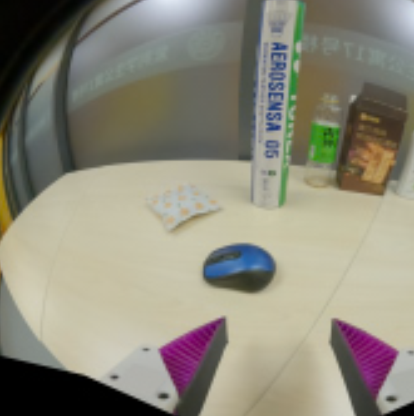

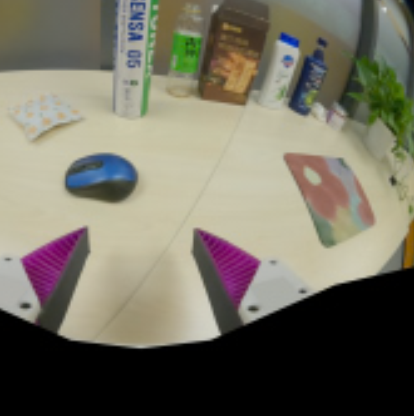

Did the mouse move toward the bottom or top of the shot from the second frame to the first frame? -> Bottom
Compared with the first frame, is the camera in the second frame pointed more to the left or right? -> Right
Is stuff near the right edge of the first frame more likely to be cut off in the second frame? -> No
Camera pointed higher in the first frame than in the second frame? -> Yes
